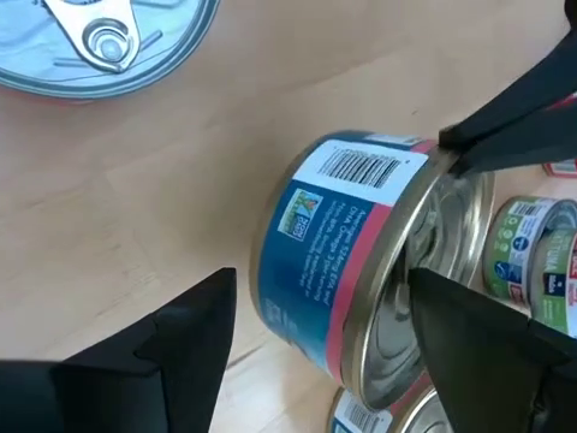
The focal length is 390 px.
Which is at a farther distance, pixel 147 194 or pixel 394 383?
pixel 147 194

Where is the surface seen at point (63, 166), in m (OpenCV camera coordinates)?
(-0.071, -0.016, 0.121)

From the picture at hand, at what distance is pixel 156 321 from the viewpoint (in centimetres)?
7.2

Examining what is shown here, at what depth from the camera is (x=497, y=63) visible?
0.821 feet

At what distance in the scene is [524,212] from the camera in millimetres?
267

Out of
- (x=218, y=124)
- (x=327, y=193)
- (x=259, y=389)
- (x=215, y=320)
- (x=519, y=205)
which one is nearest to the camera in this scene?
(x=215, y=320)

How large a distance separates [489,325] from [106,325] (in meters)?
0.122

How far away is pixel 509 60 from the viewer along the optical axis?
25.8 centimetres

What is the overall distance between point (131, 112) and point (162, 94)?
13mm

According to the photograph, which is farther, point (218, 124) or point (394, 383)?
point (218, 124)

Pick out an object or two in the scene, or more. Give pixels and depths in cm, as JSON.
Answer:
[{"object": "blue salmon tin", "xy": [358, 260], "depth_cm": 9.2}, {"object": "red-sided can", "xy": [71, 43], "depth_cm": 9.3}]

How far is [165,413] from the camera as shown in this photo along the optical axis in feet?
0.200

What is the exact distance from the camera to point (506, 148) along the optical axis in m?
0.096

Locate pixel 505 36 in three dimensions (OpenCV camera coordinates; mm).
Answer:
(138, -115, 251)

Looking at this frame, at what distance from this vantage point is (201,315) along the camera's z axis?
0.252ft

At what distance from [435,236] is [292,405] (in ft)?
0.408

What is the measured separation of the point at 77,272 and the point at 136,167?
0.040m

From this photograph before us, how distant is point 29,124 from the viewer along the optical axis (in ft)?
0.373
